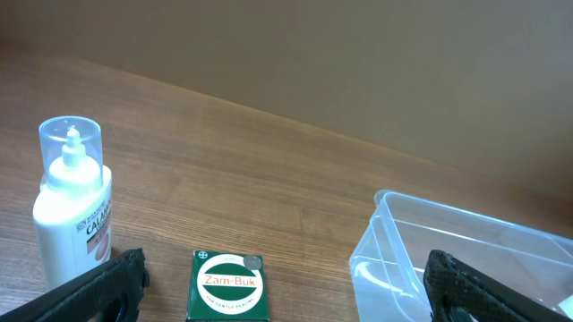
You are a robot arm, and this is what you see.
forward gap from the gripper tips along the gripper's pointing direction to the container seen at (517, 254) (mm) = 191
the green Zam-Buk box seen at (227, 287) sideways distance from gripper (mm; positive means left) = 49
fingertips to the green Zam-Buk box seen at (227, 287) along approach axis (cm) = 9.8
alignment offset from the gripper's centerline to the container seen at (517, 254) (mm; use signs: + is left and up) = (-276, -179)
